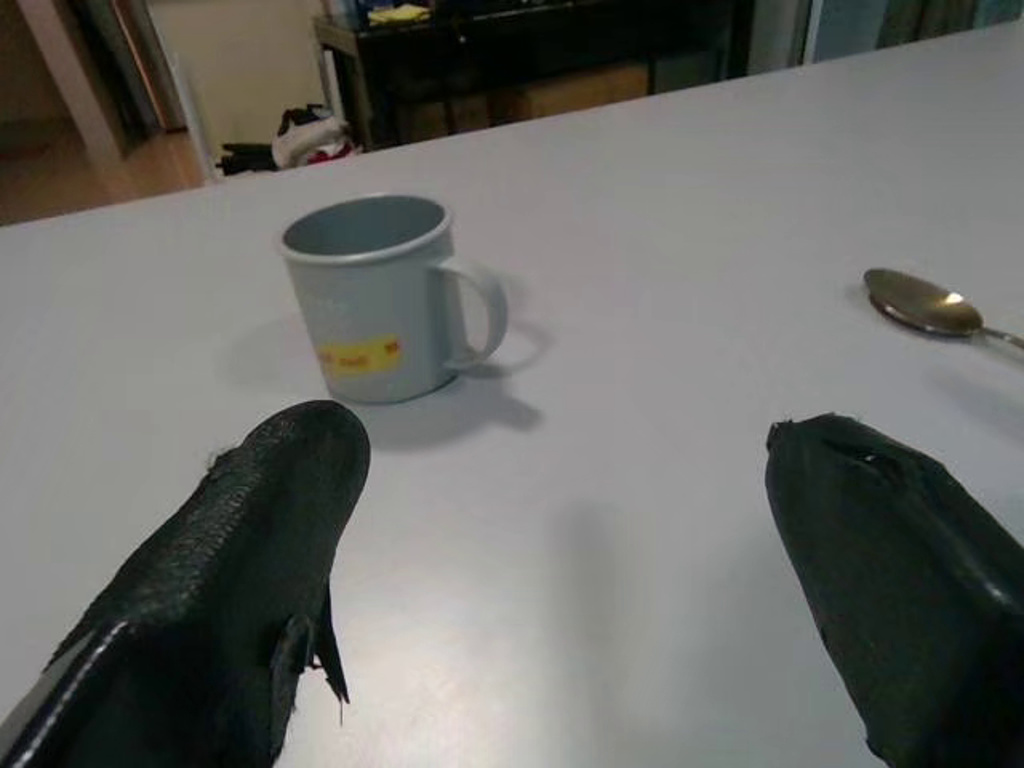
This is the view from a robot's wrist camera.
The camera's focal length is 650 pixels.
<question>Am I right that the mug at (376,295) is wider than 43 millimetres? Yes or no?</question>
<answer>yes</answer>
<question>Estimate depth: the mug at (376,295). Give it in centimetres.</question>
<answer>approximately 26.8 centimetres</answer>
